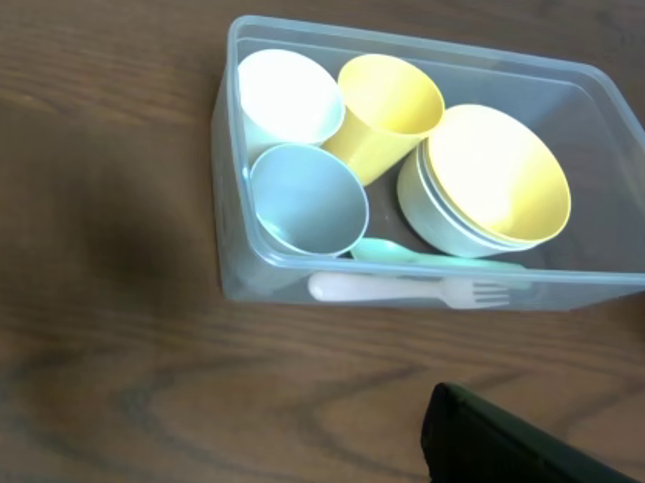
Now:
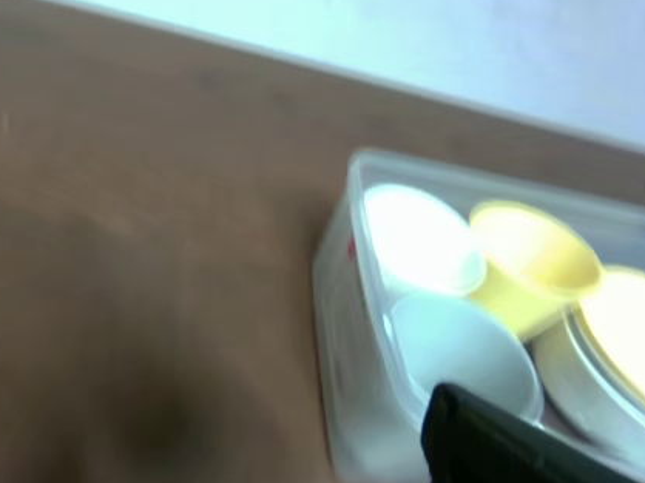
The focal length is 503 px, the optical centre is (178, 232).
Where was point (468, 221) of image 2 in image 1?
[336, 77]
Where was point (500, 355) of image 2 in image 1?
[345, 192]
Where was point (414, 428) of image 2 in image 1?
[261, 259]
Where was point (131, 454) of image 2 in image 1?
[59, 299]
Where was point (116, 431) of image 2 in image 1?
[44, 283]
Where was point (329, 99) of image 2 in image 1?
out of view
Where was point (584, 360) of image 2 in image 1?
[423, 186]
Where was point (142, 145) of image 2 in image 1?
[43, 11]
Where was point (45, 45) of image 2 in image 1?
out of view
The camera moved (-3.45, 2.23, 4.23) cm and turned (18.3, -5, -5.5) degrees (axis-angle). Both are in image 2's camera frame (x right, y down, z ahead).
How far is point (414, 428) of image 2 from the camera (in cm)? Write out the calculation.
Match in image 1: (261, 259)
Lens distortion: small
Without the rotation = (261, 259) rotated by (-18.3, 5, 5.5) degrees = (304, 442)
Parallax in x = 304 - 414 = -110 px
Pixels from centre = 304 - 178 = 126 px
Depth = (focal length · move right - pixels from centre · move ahead) / parallax = (503 · (-3.45) - 126 · 4.23) / (-110) = (-1735.35 - 532.98) / (-110) = -2268.33 / (-110) = 20.6 cm
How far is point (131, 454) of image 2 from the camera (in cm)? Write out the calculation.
Match in image 1: (59, 299)
Lens distortion: small
Without the rotation = (59, 299) rotated by (-18.3, 5, 5.5) degrees = (81, 462)
Parallax in x = 81 - 131 = -50 px
Pixels from centre = 81 - 178 = -97 px
Depth = (focal length · move right - pixels from centre · move ahead) / parallax = (503 · (-3.45) - (-97) · 4.23) / (-50) = (-1735.35 - (-410.31)) / (-50) = -1325.04 / (-50) = 26.5 cm
